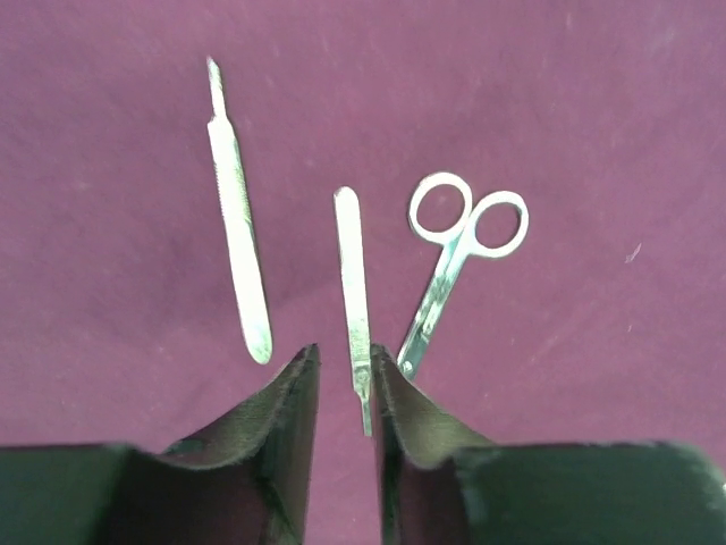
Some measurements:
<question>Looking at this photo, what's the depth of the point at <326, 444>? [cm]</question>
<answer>It's roughly 22.2 centimetres from the lens.</answer>
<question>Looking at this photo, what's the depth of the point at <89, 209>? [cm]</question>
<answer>It's roughly 15.9 centimetres from the lens.</answer>
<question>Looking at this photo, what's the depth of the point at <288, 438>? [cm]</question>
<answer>It's roughly 9.2 centimetres from the lens.</answer>
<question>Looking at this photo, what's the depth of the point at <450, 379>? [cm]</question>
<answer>It's roughly 21.6 centimetres from the lens.</answer>
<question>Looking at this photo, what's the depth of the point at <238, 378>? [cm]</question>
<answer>It's roughly 19.8 centimetres from the lens.</answer>
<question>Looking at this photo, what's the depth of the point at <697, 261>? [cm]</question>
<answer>It's roughly 20.9 centimetres from the lens.</answer>
